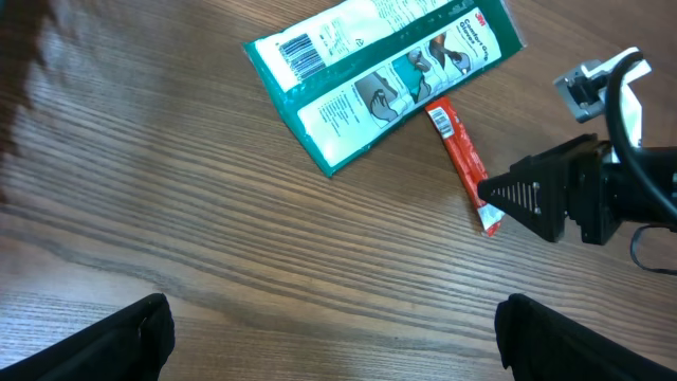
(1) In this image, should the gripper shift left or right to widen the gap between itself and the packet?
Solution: Left.
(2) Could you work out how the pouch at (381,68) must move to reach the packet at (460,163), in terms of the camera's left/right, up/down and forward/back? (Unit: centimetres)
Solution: Right by 8.7 centimetres, then down by 9.0 centimetres, then forward by 2.8 centimetres.
